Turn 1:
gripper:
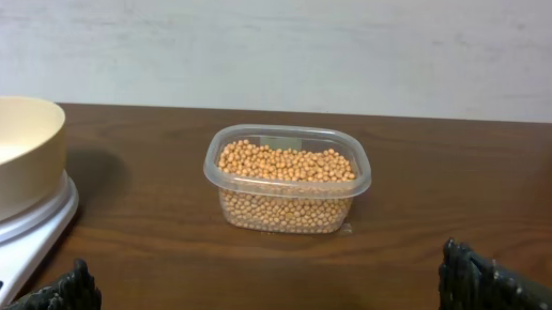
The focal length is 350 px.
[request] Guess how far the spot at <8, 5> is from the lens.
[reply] approximately 511 mm
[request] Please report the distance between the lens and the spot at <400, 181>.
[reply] approximately 448 mm
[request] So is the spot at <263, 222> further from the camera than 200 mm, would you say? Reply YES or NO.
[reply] YES
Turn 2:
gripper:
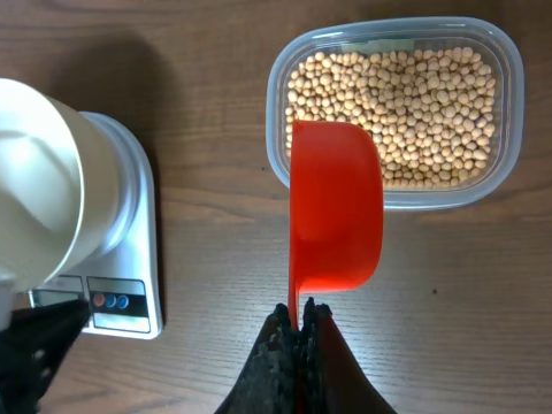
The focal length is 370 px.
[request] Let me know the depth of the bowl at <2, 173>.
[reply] approximately 357 mm
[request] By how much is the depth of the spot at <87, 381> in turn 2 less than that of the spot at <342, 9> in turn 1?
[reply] 121 mm
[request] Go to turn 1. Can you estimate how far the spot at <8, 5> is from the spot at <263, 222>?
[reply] approximately 524 mm
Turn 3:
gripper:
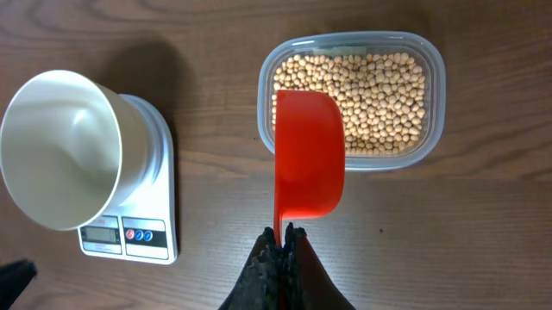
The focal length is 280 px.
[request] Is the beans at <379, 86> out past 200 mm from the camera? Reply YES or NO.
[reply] YES
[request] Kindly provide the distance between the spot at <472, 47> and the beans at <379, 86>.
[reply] approximately 120 mm
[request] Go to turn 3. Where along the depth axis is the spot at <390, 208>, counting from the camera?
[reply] approximately 304 mm
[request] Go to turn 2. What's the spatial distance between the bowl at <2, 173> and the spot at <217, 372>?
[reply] approximately 279 mm
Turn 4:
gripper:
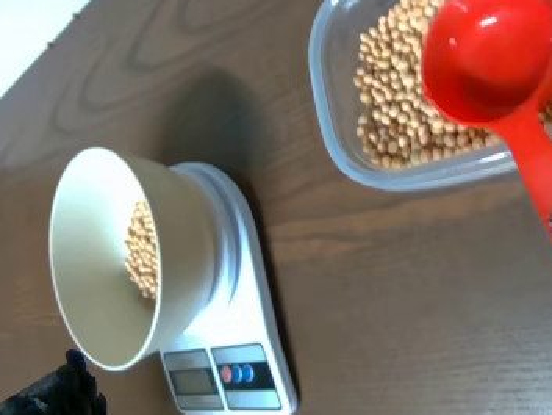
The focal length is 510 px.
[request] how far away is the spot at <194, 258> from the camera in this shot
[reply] approximately 371 mm
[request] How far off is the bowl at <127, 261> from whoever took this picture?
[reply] approximately 479 mm
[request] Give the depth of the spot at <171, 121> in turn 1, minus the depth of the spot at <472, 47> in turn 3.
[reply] 276 mm
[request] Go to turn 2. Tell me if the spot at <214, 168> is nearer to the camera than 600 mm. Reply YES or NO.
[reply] YES
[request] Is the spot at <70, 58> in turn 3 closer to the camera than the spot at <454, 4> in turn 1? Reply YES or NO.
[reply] YES
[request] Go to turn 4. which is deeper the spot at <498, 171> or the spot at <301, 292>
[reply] the spot at <301, 292>
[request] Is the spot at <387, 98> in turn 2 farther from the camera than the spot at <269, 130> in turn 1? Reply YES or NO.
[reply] NO
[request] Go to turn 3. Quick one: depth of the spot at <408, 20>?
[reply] approximately 296 mm
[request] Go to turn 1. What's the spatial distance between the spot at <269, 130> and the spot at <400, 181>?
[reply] approximately 185 mm
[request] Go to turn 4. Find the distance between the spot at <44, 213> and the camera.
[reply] approximately 711 mm
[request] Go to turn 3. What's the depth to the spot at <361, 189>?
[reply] approximately 312 mm
